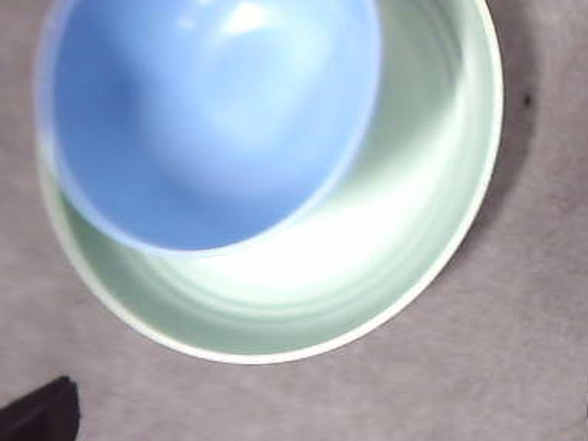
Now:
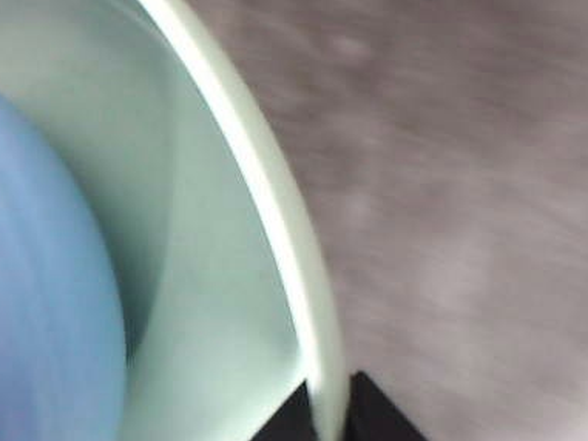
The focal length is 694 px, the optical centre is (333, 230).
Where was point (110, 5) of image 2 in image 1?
out of view
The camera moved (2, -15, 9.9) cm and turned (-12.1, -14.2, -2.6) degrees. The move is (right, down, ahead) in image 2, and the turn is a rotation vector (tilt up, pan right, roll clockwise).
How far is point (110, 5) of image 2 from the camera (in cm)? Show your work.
In image 1: out of view, so can't triangulate
Depth: about 12.9 cm
